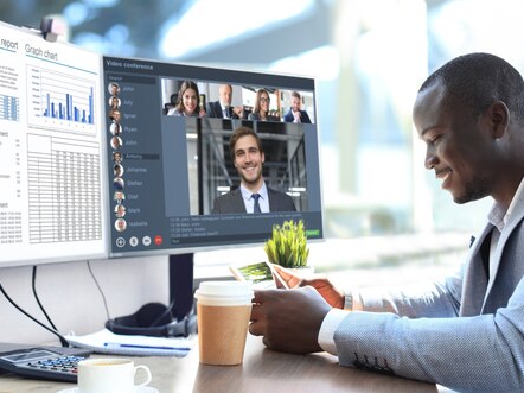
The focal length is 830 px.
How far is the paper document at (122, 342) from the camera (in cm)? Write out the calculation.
Opposite edges: (65, 338), (193, 348)
True size ≈ 21.0 cm
Size in pixels = sqrt((193 - 65)^2 + (348 - 338)^2) = 128 px
Depth = focal length * true size / size in pixels = 830 * 21.0 / 128 = 136.2 cm
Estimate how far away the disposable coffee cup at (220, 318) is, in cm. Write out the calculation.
Opposite edges: (224, 280), (224, 365)
True size ≈ 11.7 cm
Size in pixels = 365 - 280 = 85 px
Depth = focal length * true size / size in pixels = 830 * 11.7 / 85 = 114.2 cm
